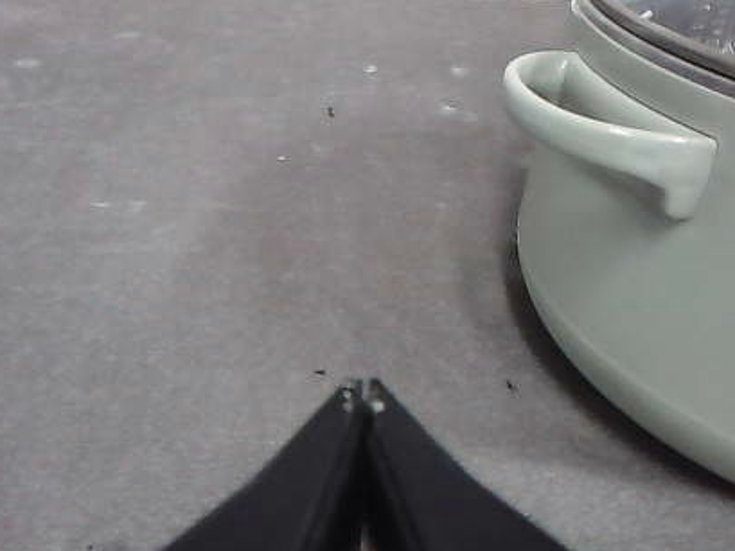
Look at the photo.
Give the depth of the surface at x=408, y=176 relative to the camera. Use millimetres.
451 mm

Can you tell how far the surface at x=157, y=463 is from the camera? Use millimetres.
276 mm

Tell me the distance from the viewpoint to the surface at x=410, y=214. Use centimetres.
41.8 cm

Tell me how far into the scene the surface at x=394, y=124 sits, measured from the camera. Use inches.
20.0 in

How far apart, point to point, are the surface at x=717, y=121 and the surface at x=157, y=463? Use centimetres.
20.3 cm

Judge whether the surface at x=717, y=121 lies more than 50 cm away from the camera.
no

